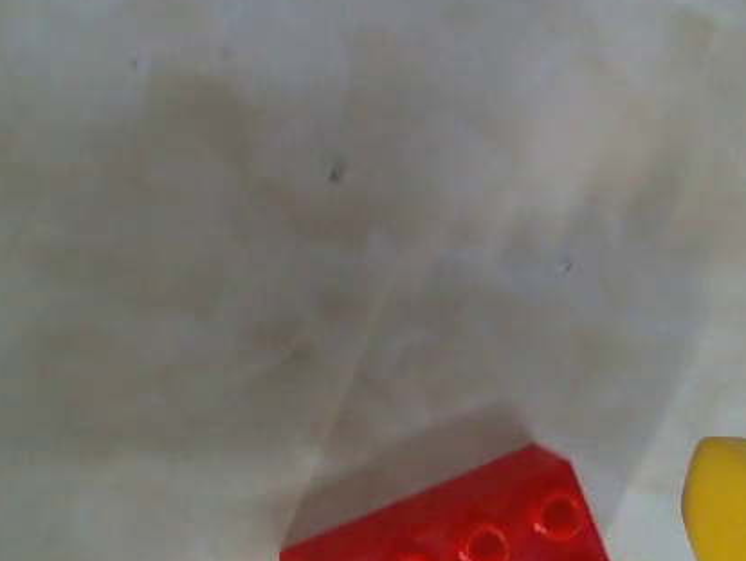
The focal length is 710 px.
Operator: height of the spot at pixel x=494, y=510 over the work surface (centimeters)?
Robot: 2.0
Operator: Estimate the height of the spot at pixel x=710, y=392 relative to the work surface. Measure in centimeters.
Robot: 0.0
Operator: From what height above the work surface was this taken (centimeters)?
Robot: 16.3
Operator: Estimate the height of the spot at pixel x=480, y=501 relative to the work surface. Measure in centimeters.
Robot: 1.8
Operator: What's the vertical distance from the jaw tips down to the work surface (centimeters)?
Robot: 6.6
